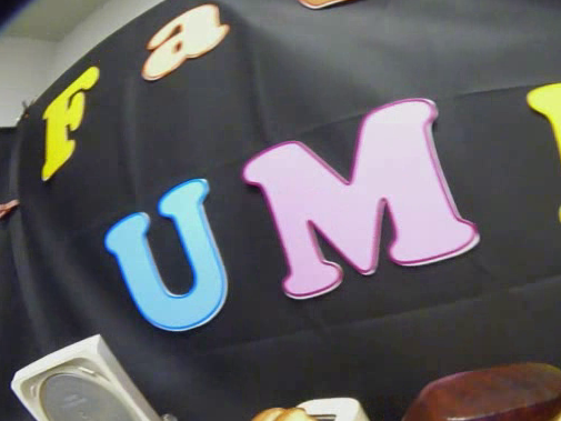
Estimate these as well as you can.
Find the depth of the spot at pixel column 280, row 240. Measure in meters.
0.64 meters
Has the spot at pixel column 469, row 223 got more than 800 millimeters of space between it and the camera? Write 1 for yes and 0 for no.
0
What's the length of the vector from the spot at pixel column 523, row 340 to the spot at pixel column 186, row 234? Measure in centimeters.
68 centimeters
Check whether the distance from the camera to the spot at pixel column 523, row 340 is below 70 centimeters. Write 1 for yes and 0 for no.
1
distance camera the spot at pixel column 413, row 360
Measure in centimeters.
54 centimeters
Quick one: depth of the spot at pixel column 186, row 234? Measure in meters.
0.72 meters
